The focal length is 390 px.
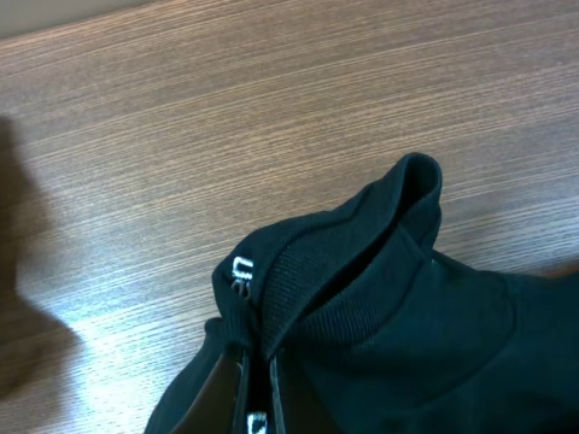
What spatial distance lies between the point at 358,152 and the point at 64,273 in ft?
0.697

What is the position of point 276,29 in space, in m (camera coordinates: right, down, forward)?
(-0.010, -0.144, 0.299)

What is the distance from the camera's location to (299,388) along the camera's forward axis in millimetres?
68

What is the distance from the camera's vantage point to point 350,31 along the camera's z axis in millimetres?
295

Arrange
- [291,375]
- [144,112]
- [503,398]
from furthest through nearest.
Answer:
[144,112], [503,398], [291,375]

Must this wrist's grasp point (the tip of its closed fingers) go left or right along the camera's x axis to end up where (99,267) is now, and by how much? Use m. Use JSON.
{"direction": "left", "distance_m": 0.118}

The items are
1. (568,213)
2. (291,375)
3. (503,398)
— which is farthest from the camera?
(568,213)

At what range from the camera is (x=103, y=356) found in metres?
0.234

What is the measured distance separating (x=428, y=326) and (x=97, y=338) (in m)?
0.196

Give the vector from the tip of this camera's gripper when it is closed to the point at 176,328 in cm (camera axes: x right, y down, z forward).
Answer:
(-6.3, 3.5, 14.3)

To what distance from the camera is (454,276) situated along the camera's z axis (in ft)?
0.734

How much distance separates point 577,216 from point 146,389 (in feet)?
0.928

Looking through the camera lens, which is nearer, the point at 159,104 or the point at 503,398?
the point at 503,398

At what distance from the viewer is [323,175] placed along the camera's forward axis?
10.38 inches

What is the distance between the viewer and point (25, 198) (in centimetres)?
26.5

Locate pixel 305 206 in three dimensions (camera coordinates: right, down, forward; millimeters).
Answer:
(10, -7, 258)

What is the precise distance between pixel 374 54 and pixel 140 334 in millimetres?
251

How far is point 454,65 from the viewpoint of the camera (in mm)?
284

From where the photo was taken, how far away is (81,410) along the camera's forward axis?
22.5cm

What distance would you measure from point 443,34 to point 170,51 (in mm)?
204

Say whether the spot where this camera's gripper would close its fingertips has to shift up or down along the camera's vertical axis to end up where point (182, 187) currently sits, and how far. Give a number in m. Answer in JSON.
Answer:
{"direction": "up", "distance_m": 0.054}

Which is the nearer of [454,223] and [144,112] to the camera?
[454,223]

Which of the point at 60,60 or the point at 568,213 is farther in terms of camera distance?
the point at 60,60

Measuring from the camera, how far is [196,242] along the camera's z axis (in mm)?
253

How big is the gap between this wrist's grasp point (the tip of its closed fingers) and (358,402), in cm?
14.1

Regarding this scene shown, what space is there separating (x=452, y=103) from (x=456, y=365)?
0.171 metres

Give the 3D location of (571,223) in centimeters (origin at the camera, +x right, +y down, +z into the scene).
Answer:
(17.2, 0.4, 25.0)
